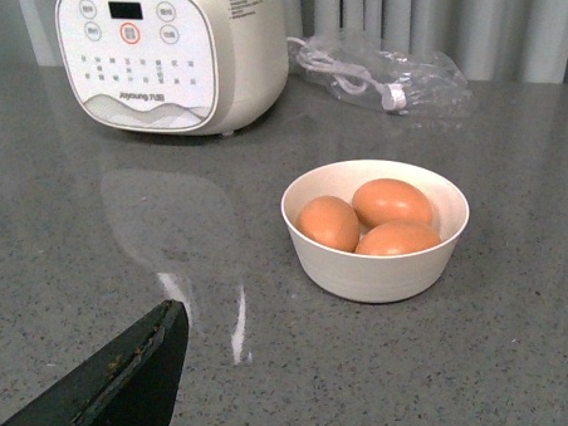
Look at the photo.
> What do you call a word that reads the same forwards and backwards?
It is called a palindrome.
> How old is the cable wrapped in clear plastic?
Can't tell from a photo.
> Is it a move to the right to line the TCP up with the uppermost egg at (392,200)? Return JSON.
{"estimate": true}
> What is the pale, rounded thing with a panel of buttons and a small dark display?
It is an electric kitchen appliance that looks like a rice cooker or pressure cooker.
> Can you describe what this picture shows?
A round container holding brown eggs sits on a dark speckled countertop, with a white kitchen appliance and a plug and cable in clear plastic behind it.
